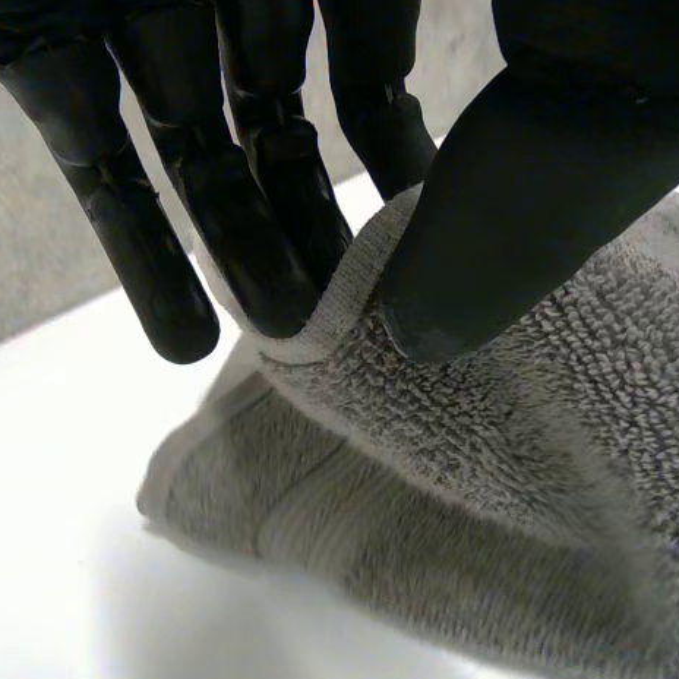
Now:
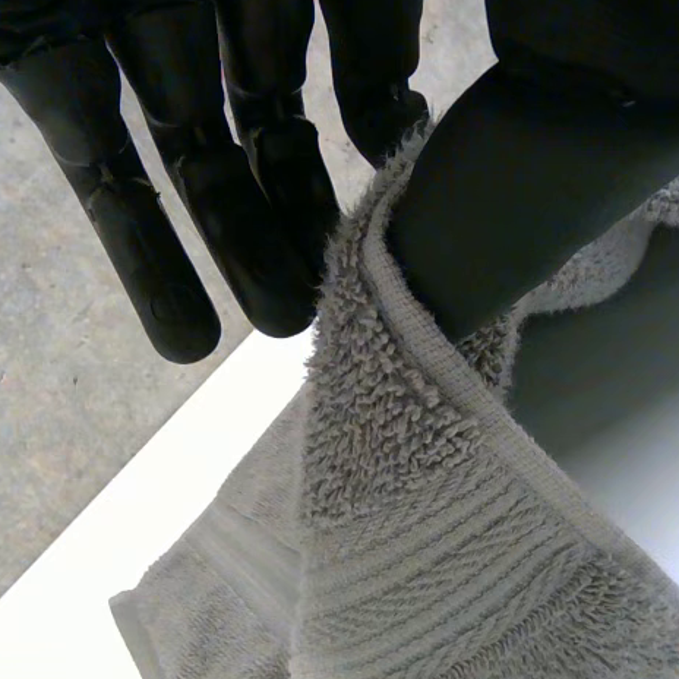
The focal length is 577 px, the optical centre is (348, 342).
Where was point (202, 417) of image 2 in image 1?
[102, 321]
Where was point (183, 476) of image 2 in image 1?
[61, 371]
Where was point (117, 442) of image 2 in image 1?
[1, 316]
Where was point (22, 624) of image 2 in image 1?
out of view
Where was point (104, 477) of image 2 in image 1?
out of view
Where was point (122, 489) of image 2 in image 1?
out of view
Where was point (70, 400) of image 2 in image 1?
out of view
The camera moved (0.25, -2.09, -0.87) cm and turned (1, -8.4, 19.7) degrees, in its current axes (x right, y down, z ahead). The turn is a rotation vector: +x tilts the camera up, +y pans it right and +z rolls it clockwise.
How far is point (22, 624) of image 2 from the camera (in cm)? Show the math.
Match in image 1: out of view, so can't triangulate
Depth by eye ≈ 49.4 cm
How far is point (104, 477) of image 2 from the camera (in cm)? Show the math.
Match in image 1: out of view, so can't triangulate
Depth by eye ≈ 60.7 cm
